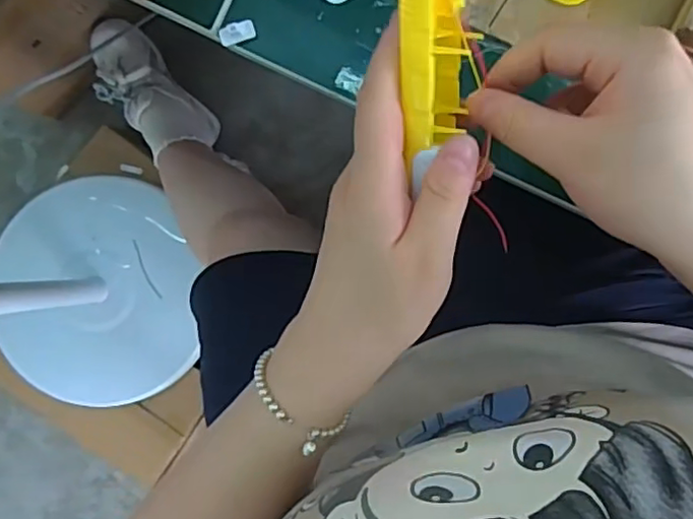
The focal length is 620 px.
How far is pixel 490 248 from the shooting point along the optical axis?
456mm

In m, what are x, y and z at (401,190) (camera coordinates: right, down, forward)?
(0.025, -0.030, 0.266)

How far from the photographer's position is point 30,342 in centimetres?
103.2

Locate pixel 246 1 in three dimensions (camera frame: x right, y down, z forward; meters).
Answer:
(-0.056, -0.149, 0.363)

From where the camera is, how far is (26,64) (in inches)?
37.49

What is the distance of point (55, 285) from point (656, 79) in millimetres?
986

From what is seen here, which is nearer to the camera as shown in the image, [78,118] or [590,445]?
[590,445]

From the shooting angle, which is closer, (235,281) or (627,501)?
(627,501)

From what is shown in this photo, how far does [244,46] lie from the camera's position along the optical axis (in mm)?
367

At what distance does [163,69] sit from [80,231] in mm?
290

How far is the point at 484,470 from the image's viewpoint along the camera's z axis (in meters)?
0.253

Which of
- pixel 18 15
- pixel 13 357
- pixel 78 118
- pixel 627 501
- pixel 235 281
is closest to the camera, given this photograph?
pixel 627 501

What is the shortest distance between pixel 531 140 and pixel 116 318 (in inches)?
35.52

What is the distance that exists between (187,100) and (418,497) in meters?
0.922

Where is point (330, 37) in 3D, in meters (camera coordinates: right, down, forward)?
(-0.008, -0.130, 0.361)

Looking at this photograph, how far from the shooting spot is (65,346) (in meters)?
1.036

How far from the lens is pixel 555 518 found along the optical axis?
0.729 ft

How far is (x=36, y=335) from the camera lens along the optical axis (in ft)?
3.382

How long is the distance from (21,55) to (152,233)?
1.018ft

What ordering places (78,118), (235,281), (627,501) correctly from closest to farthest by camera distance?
(627,501), (235,281), (78,118)

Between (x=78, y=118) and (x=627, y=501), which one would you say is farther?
(x=78, y=118)

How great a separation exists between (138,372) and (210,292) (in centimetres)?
45.3

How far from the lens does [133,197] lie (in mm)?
1046
